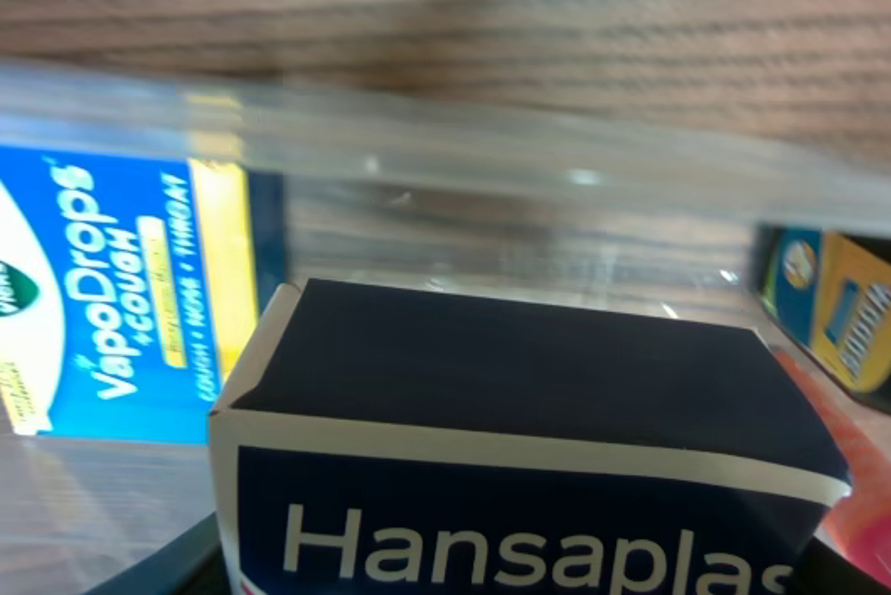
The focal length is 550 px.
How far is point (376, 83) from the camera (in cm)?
16.2
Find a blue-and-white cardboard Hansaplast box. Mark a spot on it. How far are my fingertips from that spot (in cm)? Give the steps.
Where the fingertips would meet: at (494, 487), depth ≈ 9.5 cm
Blue-and-white cardboard Hansaplast box: at (474, 444), depth ≈ 5.3 cm
Ahead = object depth - fingertip depth = 5.3 - 9.5 = -4.2 cm
Right of the fingertips ≈ -0.2 cm
Down from the fingertips ≈ -1.9 cm
Straight-line distance = √(ahead² + right² + down²) = √((-4.2)² + (-0.2)² + (-1.9)²) = 4.6 cm
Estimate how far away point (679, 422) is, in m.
0.06
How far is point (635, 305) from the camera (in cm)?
20.1
